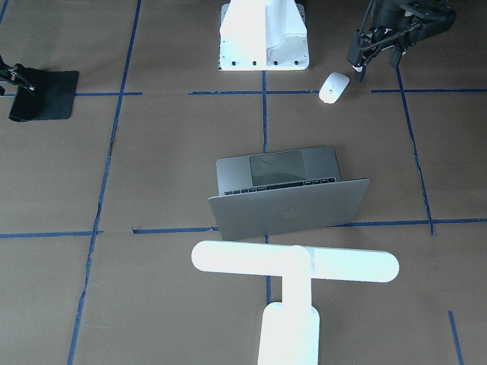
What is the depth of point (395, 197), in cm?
88.2
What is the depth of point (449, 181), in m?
0.91
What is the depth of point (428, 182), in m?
0.90
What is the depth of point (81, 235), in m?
0.81
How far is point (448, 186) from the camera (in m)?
0.90
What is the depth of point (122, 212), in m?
0.84
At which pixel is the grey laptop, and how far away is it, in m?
(268, 194), 0.652 m
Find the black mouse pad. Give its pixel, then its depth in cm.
(42, 95), 95.4 cm
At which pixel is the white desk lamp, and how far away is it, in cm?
(289, 332), 42.3 cm
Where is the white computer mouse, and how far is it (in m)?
(334, 86), 0.986 m
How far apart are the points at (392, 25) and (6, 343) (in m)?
0.96
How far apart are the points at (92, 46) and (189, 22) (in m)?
0.30
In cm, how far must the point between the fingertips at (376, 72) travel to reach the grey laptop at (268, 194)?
32.8
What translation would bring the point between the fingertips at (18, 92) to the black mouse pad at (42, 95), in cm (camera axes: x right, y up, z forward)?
4.7, -0.3, 2.4
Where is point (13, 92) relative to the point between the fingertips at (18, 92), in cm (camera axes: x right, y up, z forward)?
-2.7, 0.4, 2.0
